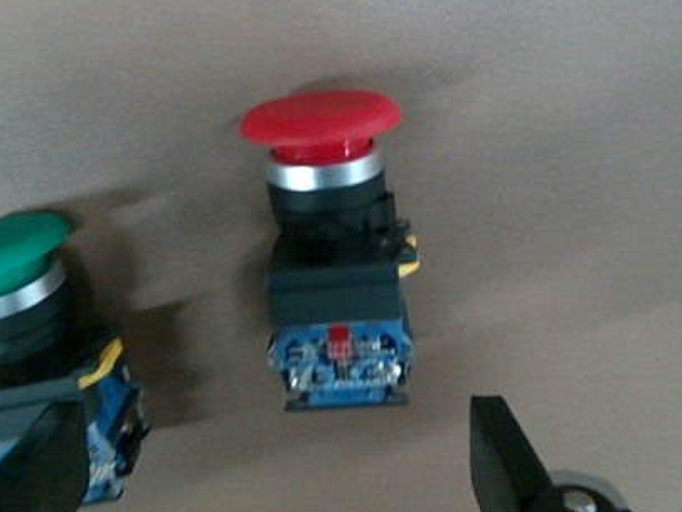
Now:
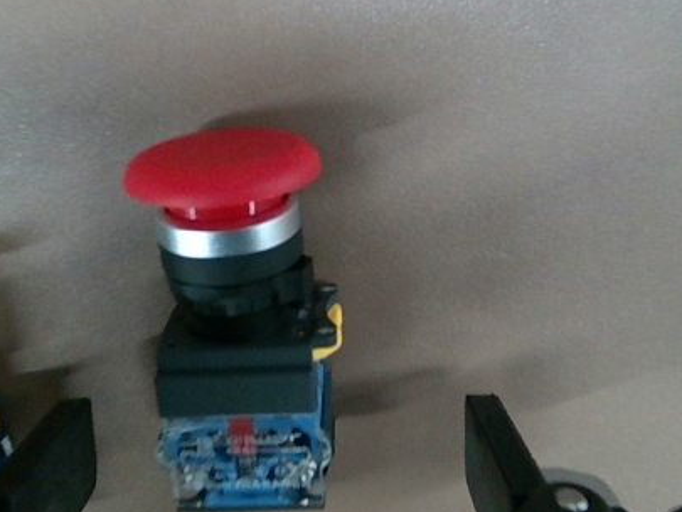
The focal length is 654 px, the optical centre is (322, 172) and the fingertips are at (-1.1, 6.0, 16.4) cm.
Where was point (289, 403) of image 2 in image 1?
[379, 312]
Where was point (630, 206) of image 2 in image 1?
[656, 147]
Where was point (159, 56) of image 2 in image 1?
[254, 34]
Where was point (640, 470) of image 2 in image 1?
[673, 384]
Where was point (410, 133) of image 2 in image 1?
[467, 91]
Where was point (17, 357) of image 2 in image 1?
[137, 296]
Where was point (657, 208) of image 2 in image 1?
[679, 148]
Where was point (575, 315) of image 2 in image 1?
[612, 245]
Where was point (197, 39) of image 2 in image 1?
[288, 18]
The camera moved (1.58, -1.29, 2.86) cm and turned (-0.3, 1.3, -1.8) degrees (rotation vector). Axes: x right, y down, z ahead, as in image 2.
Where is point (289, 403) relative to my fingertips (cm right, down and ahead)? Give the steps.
In image 1: (379, 312)
Lens distortion: small
With the camera's turn undone = (379, 312) rotated by (0.3, -1.3, 1.8) degrees = (360, 310)
Disparity in y = 310 − 403 = -93 px
Pixels from centre = 310 − 172 = 138 px
Depth = (focal length × move down − pixels from centre × move ahead) / disparity = (654 × (-1.29) − 138 × 2.86) / (-93) = (-843.66 − 394.68) / (-93) = -1238.34 / (-93) = 13.3 cm
Right of the camera = (x − centre x) × depth / focal length = (289 − 322) × 13.3 / 654 = -0.7 cm
Down from the camera = (y − centre y) × depth / focal length = (403 − 172) × 13.3 / 654 = 4.7 cm
From the fingertips = (right, down, depth) − fingertips = (-0.7, 4.7, 13.3) − (-1.1, 6.0, 16.4) = (0.4, -1.3, -3.1) cm
Would the fingertips close on that exact spot? maybe
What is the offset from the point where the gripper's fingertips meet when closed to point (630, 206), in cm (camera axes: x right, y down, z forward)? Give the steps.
In image 1: (656, 147)
Lens distortion: small
With the camera's turn undone = (656, 147) rotated by (0.3, -1.3, 1.8) degrees = (638, 154)
Disparity in y = 154 − 206 = -52 px
Pixels from centre = 154 − 172 = -18 px
Depth = (focal length × move down − pixels from centre × move ahead) / disparity = (654 × (-1.29) − (-18) × 2.86) / (-52) = (-843.66 − (-51.48)) / (-52) = -792.18 / (-52) = 15.2 cm
Right of the camera = (x − centre x) × depth / focal length = (630 − 322) × 15.2 / 654 = 7.2 cm
Down from the camera = (y − centre y) × depth / focal length = (206 − 172) × 15.2 / 654 = 0.8 cm
From the fingertips = (right, down, depth) − fingertips = (7.2, 0.8, 15.2) − (-1.1, 6.0, 16.4) = (8.3, -5.2, -1.2) cm
Would the fingertips close on that exact spot? no
